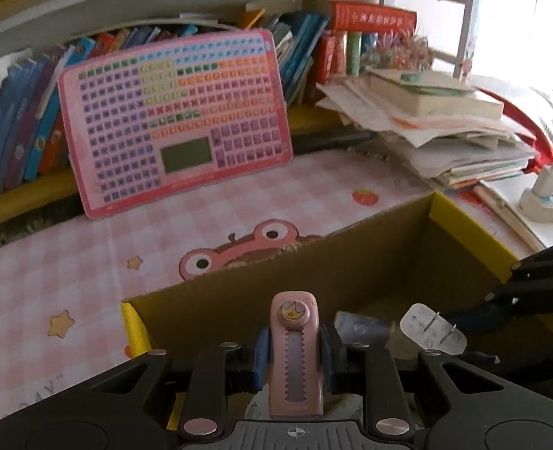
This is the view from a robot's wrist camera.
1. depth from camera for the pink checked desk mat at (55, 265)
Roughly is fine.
34 centimetres
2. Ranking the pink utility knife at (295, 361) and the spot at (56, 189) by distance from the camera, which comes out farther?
the spot at (56, 189)
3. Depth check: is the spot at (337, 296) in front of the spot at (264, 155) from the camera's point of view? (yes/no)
yes
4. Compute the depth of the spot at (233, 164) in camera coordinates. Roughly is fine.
46 centimetres
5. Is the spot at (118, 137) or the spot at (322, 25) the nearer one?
the spot at (118, 137)
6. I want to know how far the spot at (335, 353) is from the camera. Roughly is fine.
9 centimetres
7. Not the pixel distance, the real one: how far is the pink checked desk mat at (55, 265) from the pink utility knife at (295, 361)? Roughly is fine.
36 centimetres
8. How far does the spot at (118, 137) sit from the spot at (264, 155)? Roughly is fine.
21 centimetres
